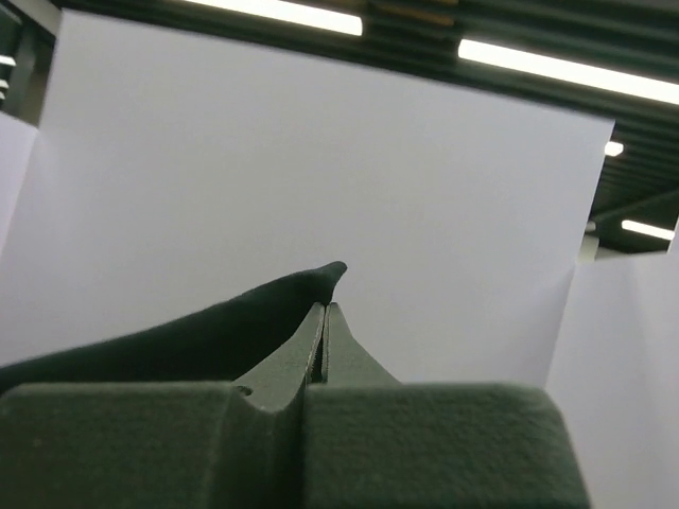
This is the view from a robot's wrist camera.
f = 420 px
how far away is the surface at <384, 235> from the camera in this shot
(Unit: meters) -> 0.807m.
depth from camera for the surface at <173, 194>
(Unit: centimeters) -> 85.5cm.
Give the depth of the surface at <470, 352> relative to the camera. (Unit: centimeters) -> 78.4cm.
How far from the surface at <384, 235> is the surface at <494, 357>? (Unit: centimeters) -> 30.7cm.
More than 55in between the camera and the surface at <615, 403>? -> No.
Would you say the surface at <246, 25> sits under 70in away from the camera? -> No.
